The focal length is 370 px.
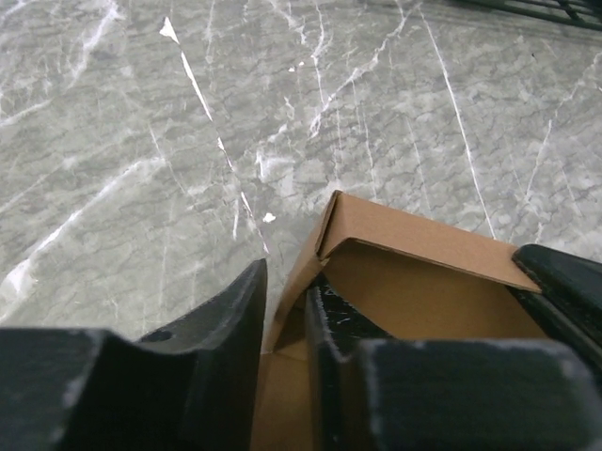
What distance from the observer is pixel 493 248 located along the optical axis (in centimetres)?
11.6

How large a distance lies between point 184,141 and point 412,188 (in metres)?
0.142

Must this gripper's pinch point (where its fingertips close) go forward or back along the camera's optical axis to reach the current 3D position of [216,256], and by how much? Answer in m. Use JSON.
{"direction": "forward", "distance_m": 0.040}

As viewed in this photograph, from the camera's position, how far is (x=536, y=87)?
306 millimetres

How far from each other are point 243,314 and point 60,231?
0.138 m

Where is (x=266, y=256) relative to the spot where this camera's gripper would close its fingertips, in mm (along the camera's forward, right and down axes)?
(45, -11, -3)

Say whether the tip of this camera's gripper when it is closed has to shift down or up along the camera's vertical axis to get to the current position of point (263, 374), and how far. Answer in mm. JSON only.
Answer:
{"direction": "down", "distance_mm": 48}

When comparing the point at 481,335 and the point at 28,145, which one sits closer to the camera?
the point at 481,335

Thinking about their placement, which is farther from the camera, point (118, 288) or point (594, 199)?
point (594, 199)

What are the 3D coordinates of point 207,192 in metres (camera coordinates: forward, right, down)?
(0.205, -0.051, -0.020)

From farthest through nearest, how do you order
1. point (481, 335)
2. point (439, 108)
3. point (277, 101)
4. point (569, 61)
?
point (569, 61) > point (439, 108) > point (277, 101) > point (481, 335)

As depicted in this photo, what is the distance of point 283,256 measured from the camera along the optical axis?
0.196m

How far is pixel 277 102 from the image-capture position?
244mm

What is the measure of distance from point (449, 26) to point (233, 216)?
10.63 inches

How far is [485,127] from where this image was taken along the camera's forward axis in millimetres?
271

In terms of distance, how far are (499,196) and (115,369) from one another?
0.852ft

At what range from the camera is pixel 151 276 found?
0.178 metres

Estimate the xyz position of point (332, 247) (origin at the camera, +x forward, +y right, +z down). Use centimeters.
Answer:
(11.1, 1.0, 0.6)

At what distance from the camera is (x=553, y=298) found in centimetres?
9.9

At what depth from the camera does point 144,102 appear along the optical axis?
0.736ft

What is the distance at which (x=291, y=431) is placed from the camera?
0.155 meters

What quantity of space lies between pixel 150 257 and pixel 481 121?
9.76 inches

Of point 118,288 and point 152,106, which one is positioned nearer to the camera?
point 118,288

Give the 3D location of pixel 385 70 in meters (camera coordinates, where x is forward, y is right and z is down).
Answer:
(0.279, 0.065, -0.120)

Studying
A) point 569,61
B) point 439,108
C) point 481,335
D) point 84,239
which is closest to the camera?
point 481,335

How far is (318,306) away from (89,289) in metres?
0.127

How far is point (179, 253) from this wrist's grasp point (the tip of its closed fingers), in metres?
0.066
